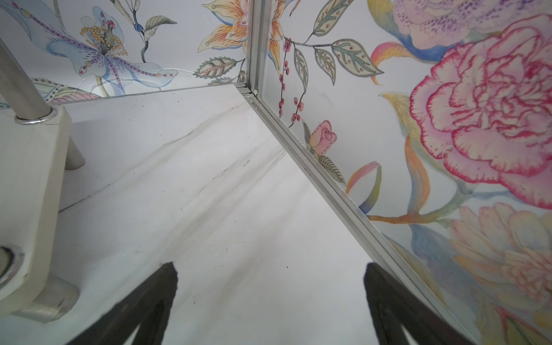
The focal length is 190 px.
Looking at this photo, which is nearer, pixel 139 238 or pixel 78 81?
pixel 139 238

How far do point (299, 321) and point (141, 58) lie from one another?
477mm

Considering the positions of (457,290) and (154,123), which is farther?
(154,123)

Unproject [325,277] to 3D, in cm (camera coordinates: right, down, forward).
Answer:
(5.8, 10.9, 19.5)

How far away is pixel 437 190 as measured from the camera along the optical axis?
0.701 ft

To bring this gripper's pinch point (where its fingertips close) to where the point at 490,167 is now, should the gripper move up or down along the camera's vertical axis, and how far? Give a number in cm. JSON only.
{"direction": "up", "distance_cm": 4.7}

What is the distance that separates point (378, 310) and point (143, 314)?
9.5 centimetres

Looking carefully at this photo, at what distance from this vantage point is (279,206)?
0.797 ft

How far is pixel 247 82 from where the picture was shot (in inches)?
19.48

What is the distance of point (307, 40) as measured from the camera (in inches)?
12.87

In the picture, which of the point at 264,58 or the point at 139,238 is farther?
the point at 264,58

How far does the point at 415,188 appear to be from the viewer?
23.3 centimetres

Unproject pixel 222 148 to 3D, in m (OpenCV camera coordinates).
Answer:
(-0.071, -0.021, 0.299)

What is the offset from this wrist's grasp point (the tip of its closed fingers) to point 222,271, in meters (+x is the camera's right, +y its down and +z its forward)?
(-0.043, 0.048, 0.092)

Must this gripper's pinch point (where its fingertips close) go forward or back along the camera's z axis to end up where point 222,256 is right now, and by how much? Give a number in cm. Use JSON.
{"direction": "forward", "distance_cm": 10.1}

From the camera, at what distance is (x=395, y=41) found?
0.215m

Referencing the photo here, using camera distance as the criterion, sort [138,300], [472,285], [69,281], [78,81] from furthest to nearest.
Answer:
[78,81], [472,285], [69,281], [138,300]

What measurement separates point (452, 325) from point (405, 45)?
304mm

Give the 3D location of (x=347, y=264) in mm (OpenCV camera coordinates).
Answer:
(85, 102, 207)

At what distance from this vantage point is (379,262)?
257mm

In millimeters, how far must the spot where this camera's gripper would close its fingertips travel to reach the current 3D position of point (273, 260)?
114

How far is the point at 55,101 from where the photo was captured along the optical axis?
13.81 inches

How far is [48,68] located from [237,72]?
0.340 meters

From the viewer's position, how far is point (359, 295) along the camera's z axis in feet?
0.615

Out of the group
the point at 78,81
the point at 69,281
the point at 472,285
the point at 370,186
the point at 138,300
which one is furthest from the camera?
the point at 78,81

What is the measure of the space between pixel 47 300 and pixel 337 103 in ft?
1.179

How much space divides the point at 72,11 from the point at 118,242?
35.6cm
